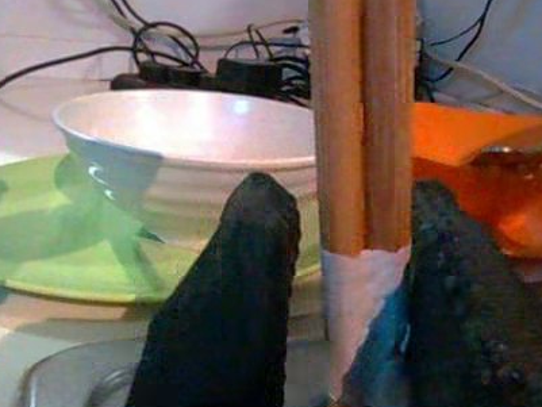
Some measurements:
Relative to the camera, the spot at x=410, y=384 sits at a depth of 8.1 cm.
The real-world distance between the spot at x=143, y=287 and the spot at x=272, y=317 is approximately 18.4 cm.
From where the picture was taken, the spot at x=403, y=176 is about 7.5 cm away.
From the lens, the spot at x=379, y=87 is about 7.3 cm away.
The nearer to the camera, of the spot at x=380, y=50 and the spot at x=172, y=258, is the spot at x=380, y=50.
